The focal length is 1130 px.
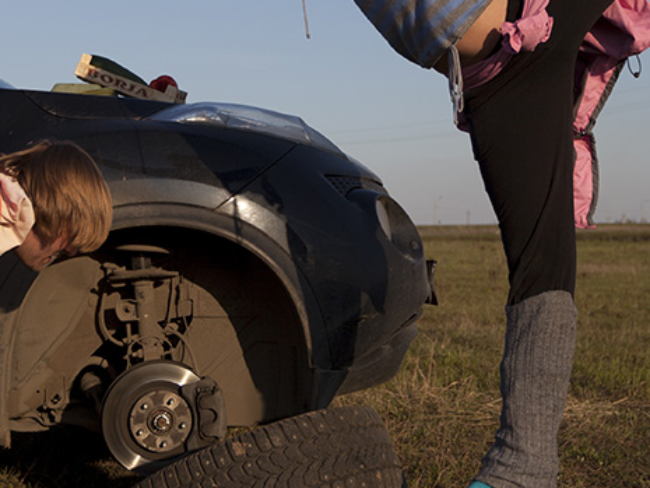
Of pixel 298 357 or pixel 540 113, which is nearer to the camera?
pixel 540 113

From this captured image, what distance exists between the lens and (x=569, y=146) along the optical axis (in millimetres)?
2638

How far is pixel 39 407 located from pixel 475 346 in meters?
4.71

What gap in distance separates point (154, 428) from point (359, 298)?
0.71 m

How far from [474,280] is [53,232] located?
13357 mm

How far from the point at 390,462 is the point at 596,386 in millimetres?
3428

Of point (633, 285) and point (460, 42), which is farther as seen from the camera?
point (633, 285)

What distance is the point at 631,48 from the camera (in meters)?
2.74

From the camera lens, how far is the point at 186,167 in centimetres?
327

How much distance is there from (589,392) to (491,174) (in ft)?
12.1

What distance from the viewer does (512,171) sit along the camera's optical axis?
259cm

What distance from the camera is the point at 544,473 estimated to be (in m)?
2.69

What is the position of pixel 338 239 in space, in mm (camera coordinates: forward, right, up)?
(3402, 38, 15)

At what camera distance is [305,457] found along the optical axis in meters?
2.97

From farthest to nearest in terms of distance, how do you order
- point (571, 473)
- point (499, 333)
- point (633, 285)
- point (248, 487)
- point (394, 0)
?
point (633, 285), point (499, 333), point (571, 473), point (248, 487), point (394, 0)

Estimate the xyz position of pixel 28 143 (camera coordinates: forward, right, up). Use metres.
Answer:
(3.33, -0.89, 0.30)

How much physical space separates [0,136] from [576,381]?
4.07 m

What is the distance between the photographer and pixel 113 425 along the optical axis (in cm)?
329

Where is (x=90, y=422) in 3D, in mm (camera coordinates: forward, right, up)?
(3444, -712, -539)

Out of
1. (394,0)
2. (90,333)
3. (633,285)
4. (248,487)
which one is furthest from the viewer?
(633,285)

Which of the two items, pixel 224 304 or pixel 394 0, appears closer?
pixel 394 0

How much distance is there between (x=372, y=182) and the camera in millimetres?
3809

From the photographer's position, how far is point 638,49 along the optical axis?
2.74 m
